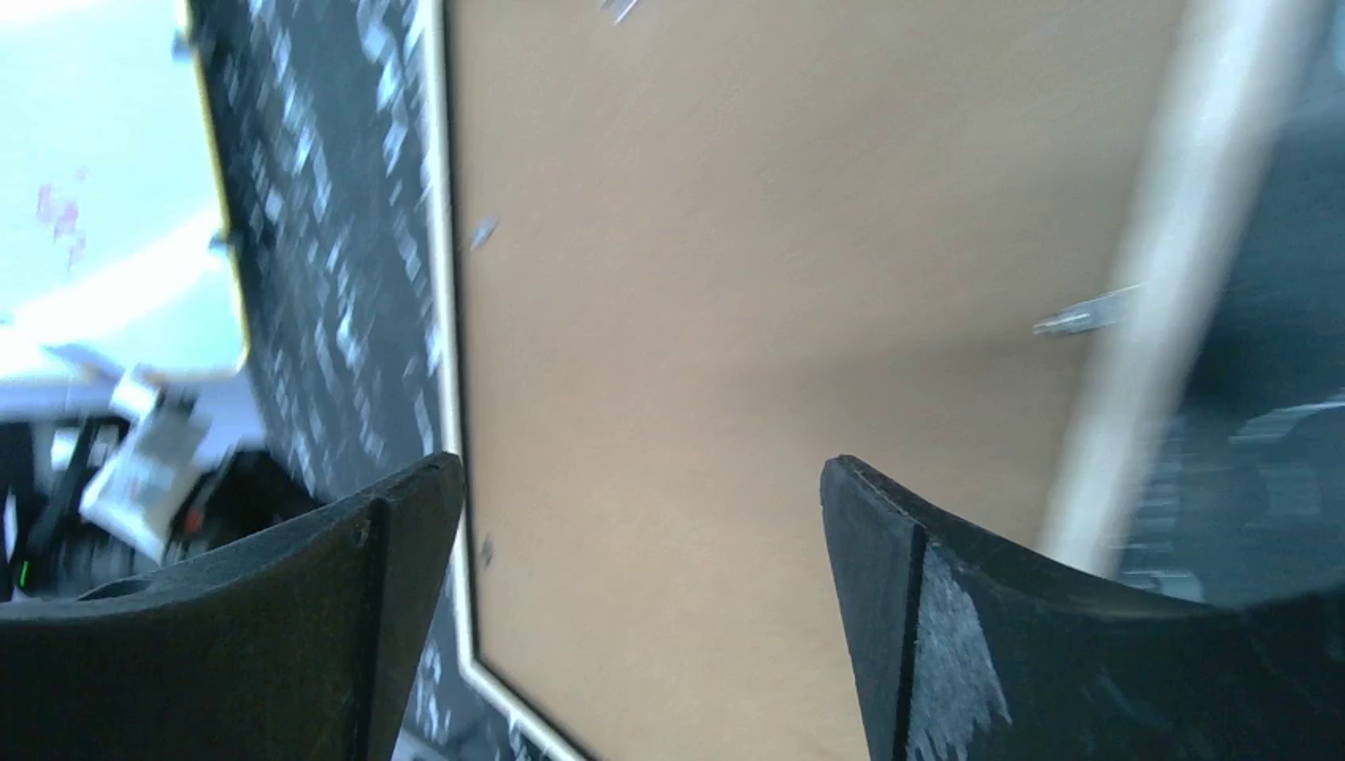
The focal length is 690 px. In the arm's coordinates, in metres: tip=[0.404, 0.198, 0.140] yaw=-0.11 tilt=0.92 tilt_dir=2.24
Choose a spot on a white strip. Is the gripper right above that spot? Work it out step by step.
White strip: at (1244, 35)
Where the gripper would land: (888, 366)
Gap right in the image ~ 0.080 m
Gap up in the image ~ 0.092 m
Image right, in the arm's axes = (cos(yaw), sin(yaw)) = (cos(-0.11), sin(-0.11)) = (0.994, -0.110)
Image up, in the arm's axes = (-sin(yaw), cos(yaw)) = (0.110, 0.994)
Move = gap right * image right + gap up * image up = 0.080 * (0.994, -0.110) + 0.092 * (0.110, 0.994) = (0.090, 0.083) m
New position = tip + move = (0.404, 0.198) + (0.090, 0.083) = (0.494, 0.281) m
Length of the move = sqrt(0.090**2 + 0.083**2) = 0.122 m
Lined up (within 0.02 m)? 0.122 >= 0.02, so no
